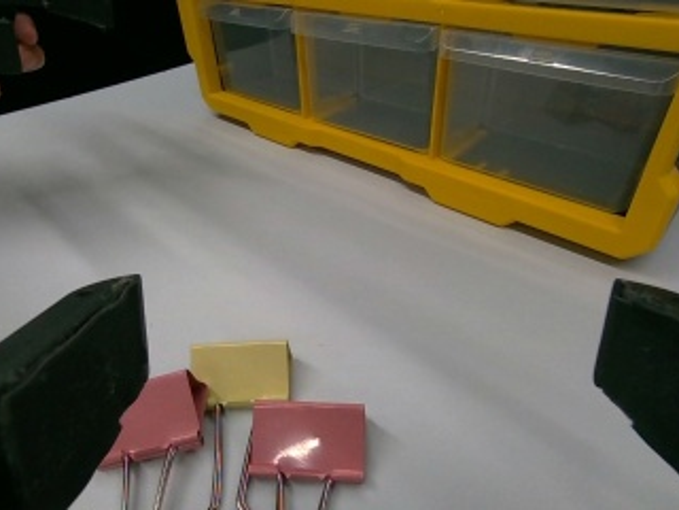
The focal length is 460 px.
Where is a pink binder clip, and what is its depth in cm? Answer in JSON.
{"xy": [306, 436], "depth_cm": 16.8}
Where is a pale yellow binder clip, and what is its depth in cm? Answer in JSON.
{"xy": [240, 368], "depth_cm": 19.2}
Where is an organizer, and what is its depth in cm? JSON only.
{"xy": [523, 100], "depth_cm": 25.0}
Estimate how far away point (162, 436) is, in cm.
17.3
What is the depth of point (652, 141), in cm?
21.6
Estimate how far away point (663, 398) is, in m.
0.074
